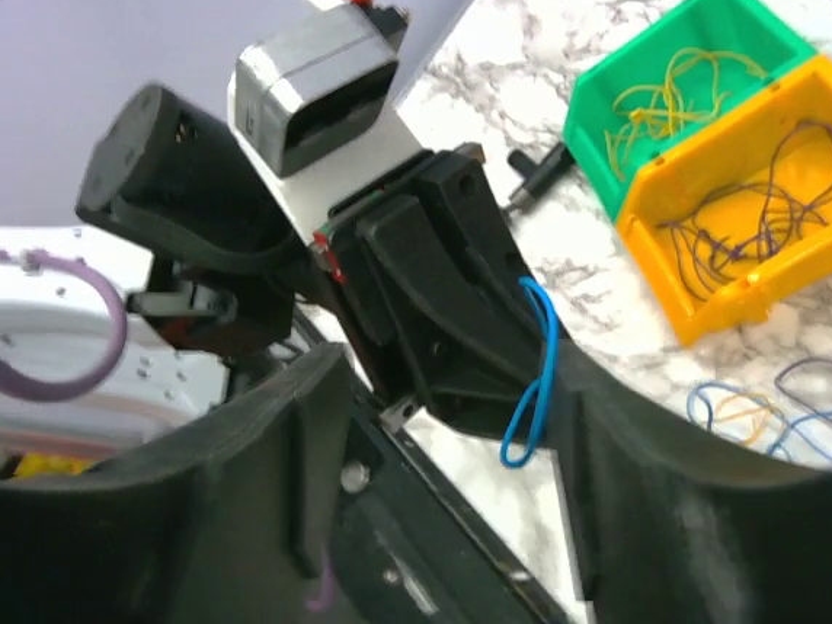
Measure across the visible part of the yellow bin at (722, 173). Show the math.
Real size ≈ 13.0 cm
Edges: (721, 118), (824, 277)
Size in the image = √((824 − 721)² + (277 − 118)²) = 189 px
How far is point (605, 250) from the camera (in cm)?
50.6
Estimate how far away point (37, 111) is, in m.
0.58
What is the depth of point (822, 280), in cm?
40.0
